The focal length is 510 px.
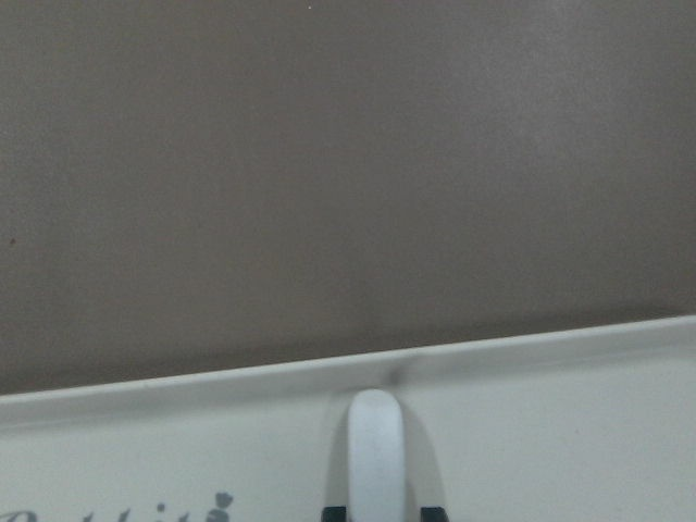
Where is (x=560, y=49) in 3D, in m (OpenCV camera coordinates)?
(0.089, -0.090, 0.213)

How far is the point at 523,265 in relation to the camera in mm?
186

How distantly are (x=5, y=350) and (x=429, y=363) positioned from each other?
146 millimetres

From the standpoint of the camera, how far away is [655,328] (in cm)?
17.4

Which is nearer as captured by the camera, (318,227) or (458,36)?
(318,227)

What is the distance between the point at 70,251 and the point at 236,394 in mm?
81

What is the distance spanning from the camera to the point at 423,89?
20.6cm

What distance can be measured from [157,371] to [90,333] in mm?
27

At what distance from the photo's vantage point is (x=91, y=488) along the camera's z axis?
0.162 metres

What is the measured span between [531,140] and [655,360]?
0.093 m

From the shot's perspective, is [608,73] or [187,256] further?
[608,73]

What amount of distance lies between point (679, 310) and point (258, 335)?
0.152 meters

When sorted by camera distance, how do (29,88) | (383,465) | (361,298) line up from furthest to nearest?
(29,88) → (361,298) → (383,465)

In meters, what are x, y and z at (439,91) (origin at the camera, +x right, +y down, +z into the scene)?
(0.037, -0.070, 0.206)

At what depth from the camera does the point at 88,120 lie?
19.9 cm

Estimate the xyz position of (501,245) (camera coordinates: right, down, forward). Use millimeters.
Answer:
(57, -7, 188)

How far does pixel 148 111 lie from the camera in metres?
0.200

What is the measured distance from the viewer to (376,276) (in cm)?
18.4

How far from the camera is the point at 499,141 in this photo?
0.656 feet

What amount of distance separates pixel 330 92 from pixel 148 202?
83 mm

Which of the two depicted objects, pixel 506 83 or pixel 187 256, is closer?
pixel 187 256

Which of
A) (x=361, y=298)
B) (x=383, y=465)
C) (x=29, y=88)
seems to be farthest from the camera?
(x=29, y=88)

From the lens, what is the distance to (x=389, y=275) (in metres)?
0.184
